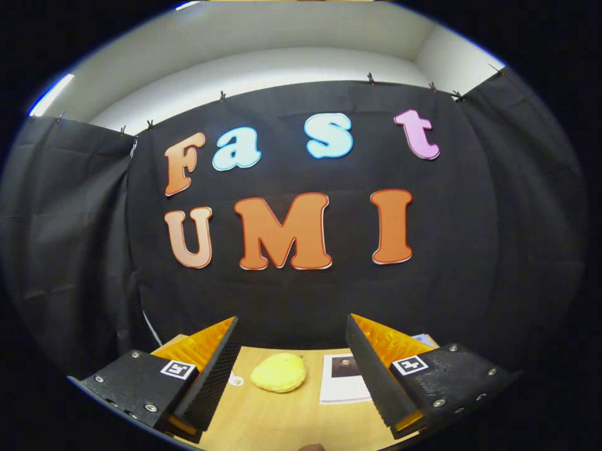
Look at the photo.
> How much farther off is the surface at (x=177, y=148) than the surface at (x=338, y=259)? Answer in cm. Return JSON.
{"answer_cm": 18.8}
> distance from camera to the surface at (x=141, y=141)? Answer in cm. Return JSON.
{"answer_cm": 98.3}
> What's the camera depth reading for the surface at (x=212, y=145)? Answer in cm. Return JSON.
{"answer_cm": 87.6}
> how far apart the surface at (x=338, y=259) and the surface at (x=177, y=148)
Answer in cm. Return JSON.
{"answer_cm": 107.2}
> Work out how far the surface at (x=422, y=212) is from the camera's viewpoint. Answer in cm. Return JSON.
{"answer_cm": 69.9}
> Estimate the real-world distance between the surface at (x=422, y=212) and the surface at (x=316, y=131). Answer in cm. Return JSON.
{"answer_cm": 56.6}
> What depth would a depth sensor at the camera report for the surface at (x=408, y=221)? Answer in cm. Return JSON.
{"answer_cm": 70.7}
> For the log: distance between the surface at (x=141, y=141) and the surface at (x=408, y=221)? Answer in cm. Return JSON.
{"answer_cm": 166.5}
